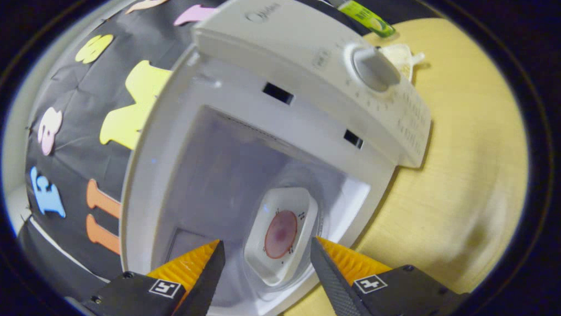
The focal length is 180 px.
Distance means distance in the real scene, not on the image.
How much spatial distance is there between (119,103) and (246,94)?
59.5cm

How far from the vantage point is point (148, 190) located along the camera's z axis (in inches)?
3.80

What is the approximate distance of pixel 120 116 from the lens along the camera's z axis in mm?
375

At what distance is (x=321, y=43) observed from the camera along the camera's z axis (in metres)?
0.092

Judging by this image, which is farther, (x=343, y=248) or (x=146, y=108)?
(x=146, y=108)

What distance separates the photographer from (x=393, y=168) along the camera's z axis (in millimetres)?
179

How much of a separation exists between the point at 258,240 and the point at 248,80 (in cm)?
27.6

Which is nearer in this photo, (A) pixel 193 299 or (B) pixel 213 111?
(A) pixel 193 299

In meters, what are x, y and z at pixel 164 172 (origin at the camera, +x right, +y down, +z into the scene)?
(-0.078, 0.010, 0.100)

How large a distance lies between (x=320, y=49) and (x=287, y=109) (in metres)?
0.056

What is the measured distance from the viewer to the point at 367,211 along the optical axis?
0.177m

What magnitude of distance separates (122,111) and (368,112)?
25.13 inches

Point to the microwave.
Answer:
(257, 152)

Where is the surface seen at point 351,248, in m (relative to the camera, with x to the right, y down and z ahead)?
(0.099, 0.131, 0.193)

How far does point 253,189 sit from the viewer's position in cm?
42.4

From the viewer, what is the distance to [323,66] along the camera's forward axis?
9.5cm

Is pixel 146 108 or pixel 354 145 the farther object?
pixel 146 108

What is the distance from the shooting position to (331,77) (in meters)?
0.098
